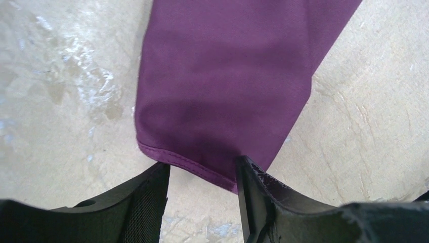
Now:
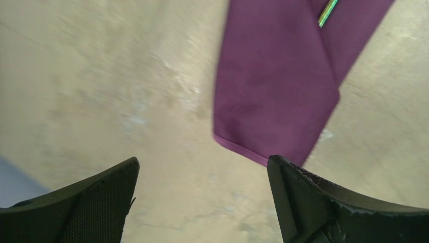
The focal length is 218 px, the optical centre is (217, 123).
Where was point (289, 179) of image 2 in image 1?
on the gripper
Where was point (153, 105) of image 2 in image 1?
[20, 96]
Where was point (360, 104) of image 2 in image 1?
[321, 103]
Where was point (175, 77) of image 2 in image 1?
[64, 49]
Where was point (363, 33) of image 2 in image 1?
[340, 17]
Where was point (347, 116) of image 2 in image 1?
[307, 117]
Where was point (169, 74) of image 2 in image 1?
[51, 43]
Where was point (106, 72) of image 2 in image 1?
out of view
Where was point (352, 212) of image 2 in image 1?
on the gripper
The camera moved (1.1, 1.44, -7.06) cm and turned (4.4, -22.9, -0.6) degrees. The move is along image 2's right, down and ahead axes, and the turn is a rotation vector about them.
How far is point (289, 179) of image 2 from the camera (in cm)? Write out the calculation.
Same point in image 1: it moves with the camera, so can't triangulate
Depth by eye ≈ 12.1 cm
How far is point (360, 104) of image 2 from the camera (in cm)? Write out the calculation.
Same point in image 1: (321, 103)
Lens distortion: small
Corrected for the turn = (321, 103) rotated by (-4.4, 22.9, 0.6) degrees = (462, 118)
Shift in x = 462 − 360 = 102 px
Pixels from centre = 462 − 217 = 245 px
Depth = (focal length × move right − pixels from centre × move ahead) / shift = (218 × 1.1 − 245 × (-7.06)) / 102 = (239.8 − (-1729.7)) / 102 = 1969.5 / 102 = 19.3 cm
